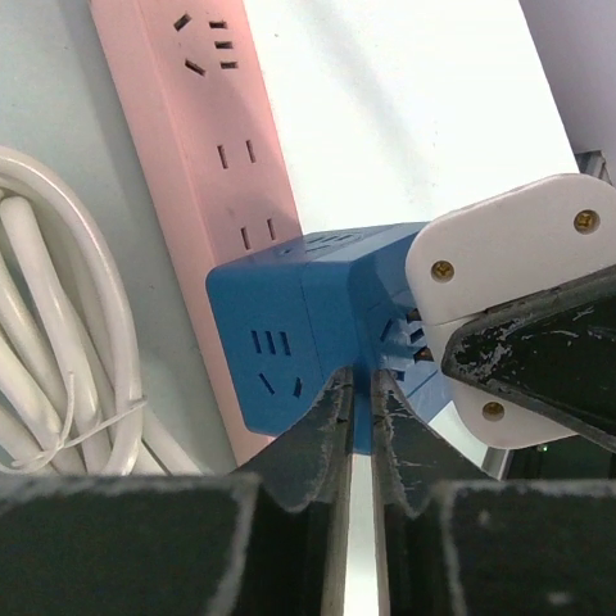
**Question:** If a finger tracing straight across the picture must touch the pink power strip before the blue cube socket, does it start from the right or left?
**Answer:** left

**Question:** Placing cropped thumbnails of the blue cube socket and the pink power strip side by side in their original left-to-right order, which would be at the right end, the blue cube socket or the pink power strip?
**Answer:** the blue cube socket

